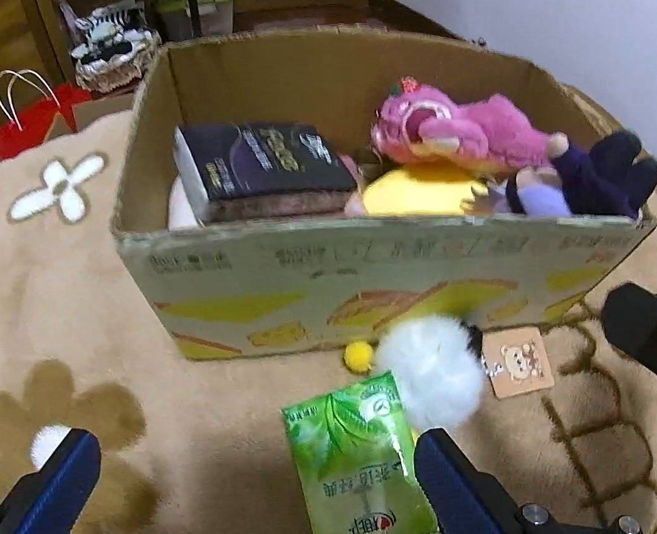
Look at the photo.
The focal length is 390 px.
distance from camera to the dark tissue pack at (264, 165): 13.8 centimeters
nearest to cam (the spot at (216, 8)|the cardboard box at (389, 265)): The cardboard box at (389, 265)
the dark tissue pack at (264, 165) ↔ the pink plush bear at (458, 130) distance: 11.3 centimeters
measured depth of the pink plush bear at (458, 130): 19.1 centimeters
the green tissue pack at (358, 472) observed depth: 14.0 centimeters
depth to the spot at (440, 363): 16.4 centimeters
